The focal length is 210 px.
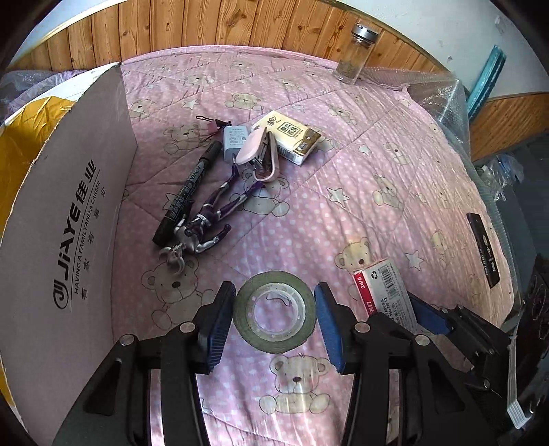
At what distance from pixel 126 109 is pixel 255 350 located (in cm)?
26.3

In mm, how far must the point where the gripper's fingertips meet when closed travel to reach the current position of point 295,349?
70

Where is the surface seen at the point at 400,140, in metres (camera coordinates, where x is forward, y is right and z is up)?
(0.350, 0.260, 0.189)

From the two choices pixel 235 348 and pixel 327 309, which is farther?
pixel 235 348

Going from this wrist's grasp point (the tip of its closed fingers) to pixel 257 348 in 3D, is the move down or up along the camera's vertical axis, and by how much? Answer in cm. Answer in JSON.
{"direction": "down", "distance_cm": 3.3}

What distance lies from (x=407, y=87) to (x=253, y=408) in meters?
0.914

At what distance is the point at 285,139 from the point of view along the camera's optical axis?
0.228 m

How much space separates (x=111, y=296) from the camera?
13.7 cm

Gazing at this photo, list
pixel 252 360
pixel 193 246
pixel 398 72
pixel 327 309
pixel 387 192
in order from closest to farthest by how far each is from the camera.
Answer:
pixel 327 309 → pixel 252 360 → pixel 193 246 → pixel 387 192 → pixel 398 72

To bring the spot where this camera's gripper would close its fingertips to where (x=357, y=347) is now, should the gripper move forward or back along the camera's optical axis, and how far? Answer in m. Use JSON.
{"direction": "back", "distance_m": 0.063}

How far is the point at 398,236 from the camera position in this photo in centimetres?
23.2

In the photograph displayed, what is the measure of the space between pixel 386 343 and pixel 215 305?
78 mm

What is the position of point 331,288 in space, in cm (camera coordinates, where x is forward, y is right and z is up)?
(18.6, 5.3, -5.2)

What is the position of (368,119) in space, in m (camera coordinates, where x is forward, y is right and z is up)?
(0.352, 0.189, 0.229)

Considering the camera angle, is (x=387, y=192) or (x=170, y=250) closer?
(x=170, y=250)

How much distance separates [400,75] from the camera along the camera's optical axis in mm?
479

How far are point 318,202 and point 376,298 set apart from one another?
0.407 ft

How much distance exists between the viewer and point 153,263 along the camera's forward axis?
0.160 meters

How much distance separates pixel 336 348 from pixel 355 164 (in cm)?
25.4

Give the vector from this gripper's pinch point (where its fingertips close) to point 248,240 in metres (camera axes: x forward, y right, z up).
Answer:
(0.059, -0.023, 0.028)

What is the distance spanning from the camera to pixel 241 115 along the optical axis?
0.269 metres

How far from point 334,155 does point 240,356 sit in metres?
0.262

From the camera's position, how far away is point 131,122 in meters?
0.227

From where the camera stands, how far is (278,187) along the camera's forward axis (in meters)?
0.222

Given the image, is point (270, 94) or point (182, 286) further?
point (270, 94)

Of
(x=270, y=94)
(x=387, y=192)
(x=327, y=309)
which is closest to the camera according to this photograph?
(x=327, y=309)

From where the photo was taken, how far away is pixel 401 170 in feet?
0.982
